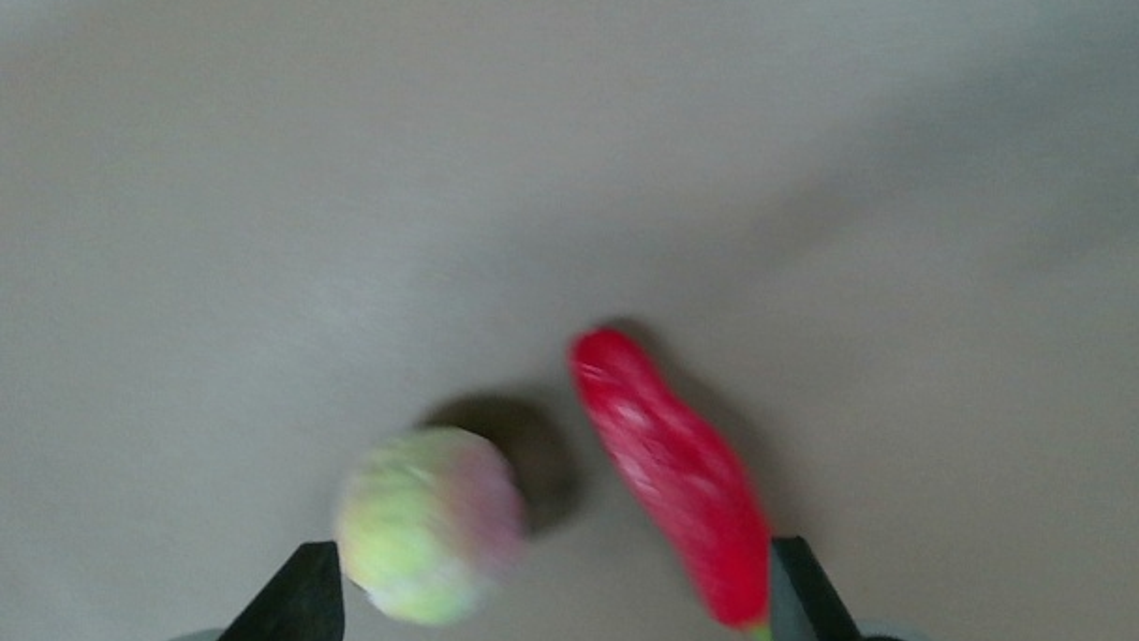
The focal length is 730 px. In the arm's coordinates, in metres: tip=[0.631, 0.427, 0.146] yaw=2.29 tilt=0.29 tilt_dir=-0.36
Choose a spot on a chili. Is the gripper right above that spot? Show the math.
Chili: pixel (677, 475)
Going straight down, the gripper lands at: (665, 345)
Error right in the picture ≈ 0.010 m
Error up in the picture ≈ -0.043 m
Picture right, in the arm's axes = (cos(yaw), sin(yaw)) = (cos(2.29), sin(2.29)) = (-0.659, 0.752)
Picture up, in the arm's axes = (-sin(yaw), cos(yaw)) = (-0.752, -0.659)
Move = error right · picture right + error up · picture up = 0.010 · (-0.659, 0.752) + (-0.043) · (-0.752, -0.659) = (0.026, 0.036) m
New position = tip + move = (0.631, 0.427) + (0.026, 0.036) = (0.657, 0.463) m
Length of the move = √(0.026² + 0.036²) = 0.044 m
Lined up (within 0.02 m)? 0.044 ≥ 0.02, so no
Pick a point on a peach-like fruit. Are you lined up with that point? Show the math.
Peach-like fruit: pixel (428, 525)
Going straight down, the gripper lands at: (665, 345)
Error right in the picture ≈ -0.079 m
Error up in the picture ≈ -0.056 m
Picture right, in the arm's axes = (cos(yaw), sin(yaw)) = (cos(2.29), sin(2.29)) = (-0.659, 0.752)
Picture up, in the arm's axes = (-sin(yaw), cos(yaw)) = (-0.752, -0.659)
Move = error right · picture right + error up · picture up = -0.079 · (-0.659, 0.752) + (-0.056) · (-0.752, -0.659) = (0.094, -0.023) m
New position = tip + move = (0.631, 0.427) + (0.094, -0.023) = (0.725, 0.404) m
Length of the move = √(0.094² + (-0.023)²) = 0.097 m
Lined up (within 0.02 m)? 0.097 ≥ 0.02, so no
